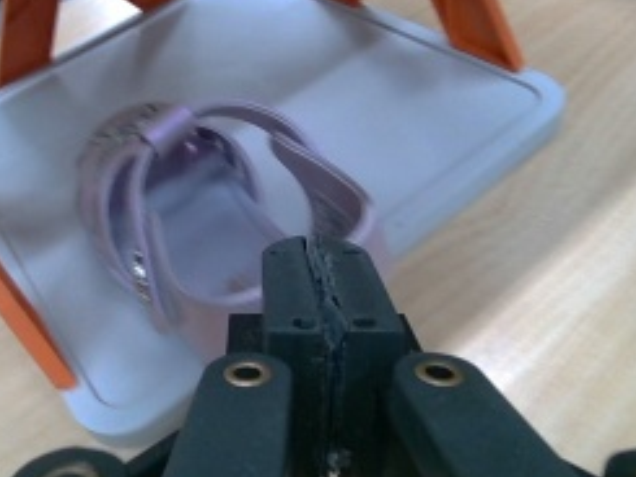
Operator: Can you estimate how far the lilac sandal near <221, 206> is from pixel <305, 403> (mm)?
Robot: approx 150 mm
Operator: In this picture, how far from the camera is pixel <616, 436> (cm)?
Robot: Estimated at 17.2 cm.
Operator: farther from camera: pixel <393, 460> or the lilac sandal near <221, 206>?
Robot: The lilac sandal near <221, 206> is the more distant one.
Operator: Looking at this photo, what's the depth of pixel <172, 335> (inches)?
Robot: Estimated at 7.8 in.
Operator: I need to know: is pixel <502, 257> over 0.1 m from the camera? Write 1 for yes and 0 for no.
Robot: 1
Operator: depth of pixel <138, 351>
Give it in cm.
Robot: 19.6 cm, roughly.
